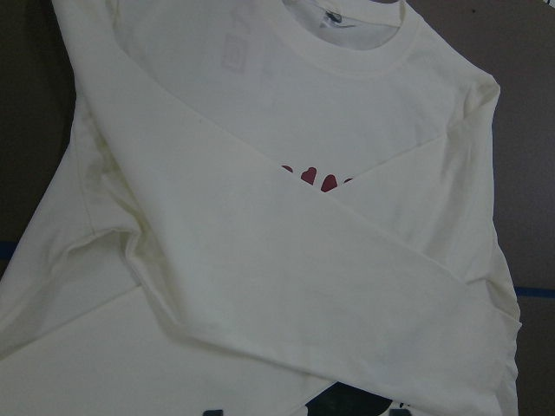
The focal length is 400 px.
Q1. I want to know how far the spot at (x=93, y=232) is from the camera.
[a] 470 mm
[b] 135 mm
[c] 875 mm
[d] 252 mm
A1. d

Q2. how far is the spot at (x=419, y=324) from the spot at (x=306, y=87) in real life
[a] 345 mm
[b] 501 mm
[c] 728 mm
[d] 237 mm
A2. d

Q3. What's the camera's distance to the spot at (x=199, y=367)?
[a] 172 mm
[b] 272 mm
A3. b

Q4. Give the depth of the spot at (x=146, y=246) relative to the camera.
[a] 266 mm
[b] 465 mm
A4. a

Q5. which is deeper the spot at (x=84, y=124) or the spot at (x=220, y=43)
[a] the spot at (x=84, y=124)
[b] the spot at (x=220, y=43)
A5. b

